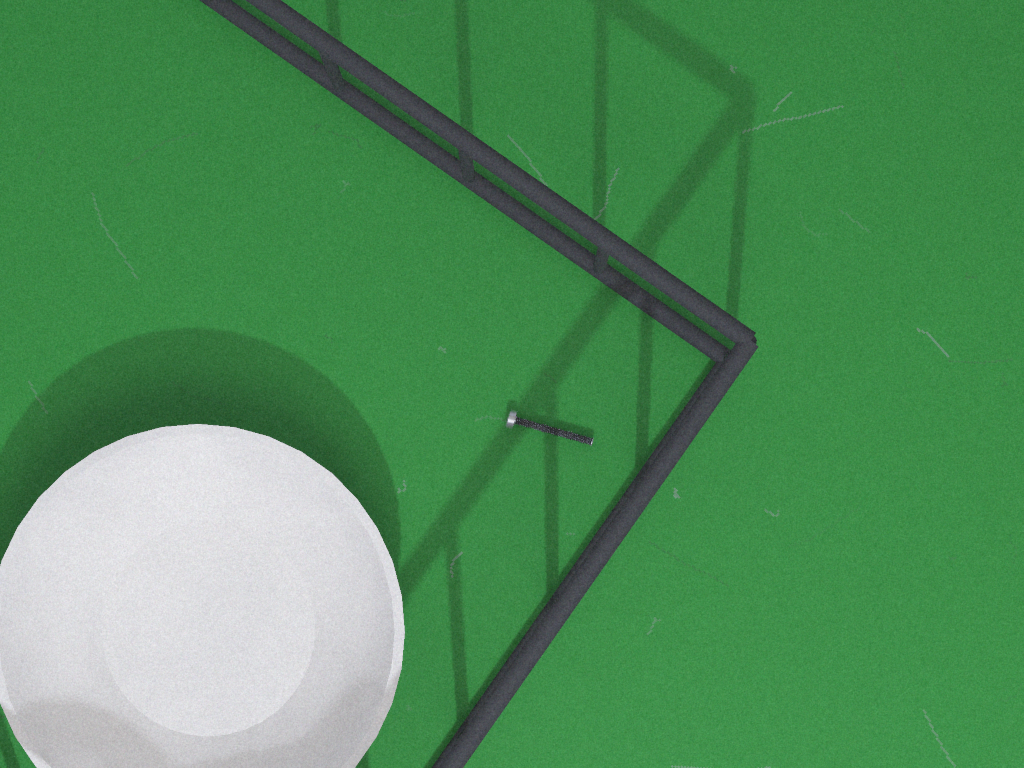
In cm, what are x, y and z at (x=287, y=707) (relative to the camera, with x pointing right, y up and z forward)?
(-6.8, -9.9, 87.1)

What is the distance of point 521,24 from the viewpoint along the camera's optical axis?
0.888 m

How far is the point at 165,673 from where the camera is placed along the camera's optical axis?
87.3 centimetres

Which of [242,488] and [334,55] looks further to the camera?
[242,488]

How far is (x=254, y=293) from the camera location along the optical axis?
2.900 ft

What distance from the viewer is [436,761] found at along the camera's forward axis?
87.1 cm

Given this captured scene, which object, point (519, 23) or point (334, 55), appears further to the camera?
point (519, 23)

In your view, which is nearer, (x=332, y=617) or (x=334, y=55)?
(x=334, y=55)

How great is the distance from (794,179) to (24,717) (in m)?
0.285

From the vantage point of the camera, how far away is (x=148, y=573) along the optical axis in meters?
0.875

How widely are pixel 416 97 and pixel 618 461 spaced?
5.70 inches

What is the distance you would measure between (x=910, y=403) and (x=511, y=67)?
0.529ft

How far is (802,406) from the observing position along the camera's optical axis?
2.891 feet

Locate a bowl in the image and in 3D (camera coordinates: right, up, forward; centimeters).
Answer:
(198, 610), at (-9.6, -6.9, 87.4)

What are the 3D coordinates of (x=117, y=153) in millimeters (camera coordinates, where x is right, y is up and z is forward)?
(-122, 71, 887)

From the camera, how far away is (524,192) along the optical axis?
798 mm

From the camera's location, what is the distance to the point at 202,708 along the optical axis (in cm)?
87.3
